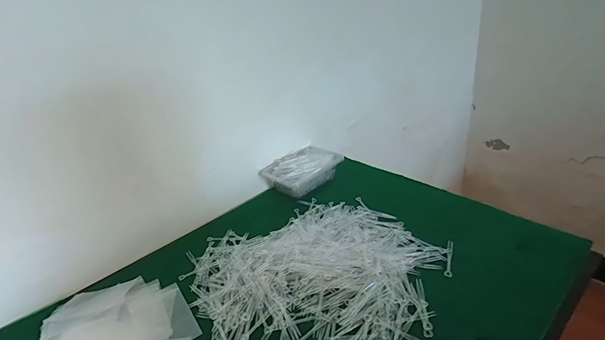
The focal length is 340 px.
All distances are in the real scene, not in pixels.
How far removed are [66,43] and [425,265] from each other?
896mm

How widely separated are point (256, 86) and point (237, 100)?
6.3 cm

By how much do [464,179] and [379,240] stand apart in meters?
1.190

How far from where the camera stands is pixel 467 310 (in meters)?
0.493

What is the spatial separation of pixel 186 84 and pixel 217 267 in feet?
1.634

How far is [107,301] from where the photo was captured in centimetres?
56.3

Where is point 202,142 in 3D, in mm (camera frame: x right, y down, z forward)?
(-267, -74, 909)

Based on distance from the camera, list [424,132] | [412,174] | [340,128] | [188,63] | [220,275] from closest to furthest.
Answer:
[220,275]
[188,63]
[340,128]
[424,132]
[412,174]

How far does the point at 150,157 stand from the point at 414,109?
824 mm

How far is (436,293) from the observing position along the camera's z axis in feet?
1.699

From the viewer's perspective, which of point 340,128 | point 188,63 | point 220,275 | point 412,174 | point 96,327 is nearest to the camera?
point 96,327

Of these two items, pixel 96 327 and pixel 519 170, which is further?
pixel 519 170

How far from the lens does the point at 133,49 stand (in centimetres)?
83.1

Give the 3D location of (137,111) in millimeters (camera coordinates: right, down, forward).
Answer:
(-421, -149, 869)

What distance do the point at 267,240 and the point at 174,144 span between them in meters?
0.409

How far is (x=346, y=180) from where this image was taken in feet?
2.695

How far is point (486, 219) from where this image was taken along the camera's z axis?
62.2 cm

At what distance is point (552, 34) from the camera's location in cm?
25.7

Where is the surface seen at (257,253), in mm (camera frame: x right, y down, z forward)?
(-82, 154, 628)

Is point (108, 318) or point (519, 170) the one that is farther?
point (519, 170)

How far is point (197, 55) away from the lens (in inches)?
33.97

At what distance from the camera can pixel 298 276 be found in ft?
1.857

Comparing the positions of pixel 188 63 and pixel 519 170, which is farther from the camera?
pixel 519 170
